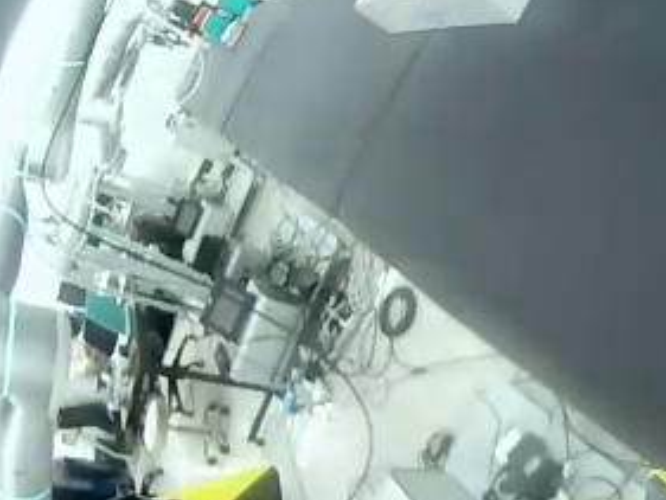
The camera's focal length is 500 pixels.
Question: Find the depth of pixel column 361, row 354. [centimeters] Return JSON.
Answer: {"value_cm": 198.8}

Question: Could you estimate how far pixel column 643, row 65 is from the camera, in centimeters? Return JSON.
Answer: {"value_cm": 43.8}

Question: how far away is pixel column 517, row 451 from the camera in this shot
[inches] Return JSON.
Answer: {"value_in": 42.6}

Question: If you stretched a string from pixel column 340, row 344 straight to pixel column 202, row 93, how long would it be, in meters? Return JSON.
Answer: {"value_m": 1.669}

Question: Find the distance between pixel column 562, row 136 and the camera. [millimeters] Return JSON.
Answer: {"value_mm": 507}

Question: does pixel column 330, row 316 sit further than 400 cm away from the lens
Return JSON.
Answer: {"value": false}

